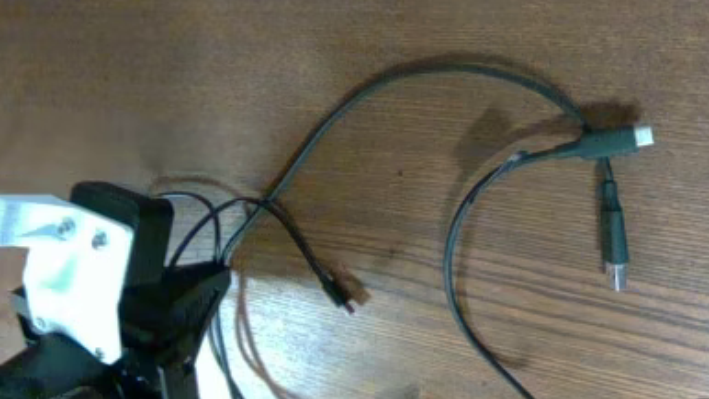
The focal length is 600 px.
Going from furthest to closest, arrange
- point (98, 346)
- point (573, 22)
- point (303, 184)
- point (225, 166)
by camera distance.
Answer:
point (225, 166), point (303, 184), point (98, 346), point (573, 22)

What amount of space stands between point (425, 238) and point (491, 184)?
48 mm

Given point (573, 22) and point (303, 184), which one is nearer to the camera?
point (573, 22)

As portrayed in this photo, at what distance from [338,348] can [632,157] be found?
203 mm

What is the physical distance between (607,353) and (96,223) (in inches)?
9.64

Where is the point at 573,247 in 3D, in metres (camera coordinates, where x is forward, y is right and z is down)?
(0.281, 0.106, 0.023)

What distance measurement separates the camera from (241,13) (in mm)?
341

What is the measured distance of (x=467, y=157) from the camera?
297mm

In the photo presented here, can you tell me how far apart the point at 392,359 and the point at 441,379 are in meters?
0.03

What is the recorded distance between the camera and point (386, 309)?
341 millimetres

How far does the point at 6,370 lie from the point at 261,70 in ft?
0.63

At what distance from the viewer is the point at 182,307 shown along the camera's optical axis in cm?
31.5

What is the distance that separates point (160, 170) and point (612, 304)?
28.7 cm

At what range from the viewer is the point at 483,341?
0.32 meters

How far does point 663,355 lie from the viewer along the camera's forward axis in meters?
0.27

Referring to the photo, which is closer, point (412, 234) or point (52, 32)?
point (412, 234)

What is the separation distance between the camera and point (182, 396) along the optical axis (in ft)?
0.97

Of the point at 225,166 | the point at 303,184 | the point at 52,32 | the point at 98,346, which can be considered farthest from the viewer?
the point at 52,32

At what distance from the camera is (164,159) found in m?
0.40

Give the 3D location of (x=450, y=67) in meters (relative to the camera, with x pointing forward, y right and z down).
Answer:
(0.290, 0.048, -0.065)

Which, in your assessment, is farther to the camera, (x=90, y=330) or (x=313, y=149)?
(x=313, y=149)

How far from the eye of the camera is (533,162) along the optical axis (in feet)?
0.92

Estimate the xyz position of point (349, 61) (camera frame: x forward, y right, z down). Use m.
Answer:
(0.316, -0.002, -0.073)
